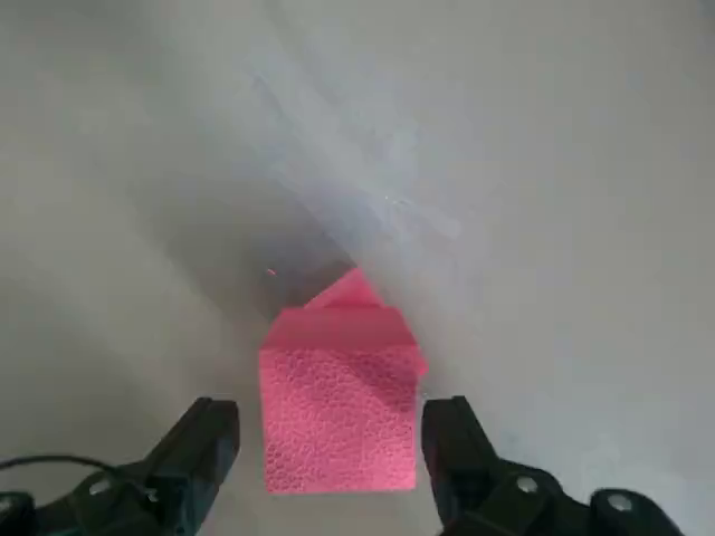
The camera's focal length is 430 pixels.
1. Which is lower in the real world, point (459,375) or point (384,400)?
point (459,375)
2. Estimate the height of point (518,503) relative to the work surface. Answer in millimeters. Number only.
198
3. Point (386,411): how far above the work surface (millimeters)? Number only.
124
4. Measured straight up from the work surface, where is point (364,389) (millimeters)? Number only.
124
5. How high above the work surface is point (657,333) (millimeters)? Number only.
0
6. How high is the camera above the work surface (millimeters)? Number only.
274
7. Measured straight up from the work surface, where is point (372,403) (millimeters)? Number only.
123
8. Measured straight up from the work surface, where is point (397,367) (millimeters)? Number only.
124
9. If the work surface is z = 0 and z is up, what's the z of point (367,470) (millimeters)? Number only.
124
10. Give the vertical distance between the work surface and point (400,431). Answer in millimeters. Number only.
123
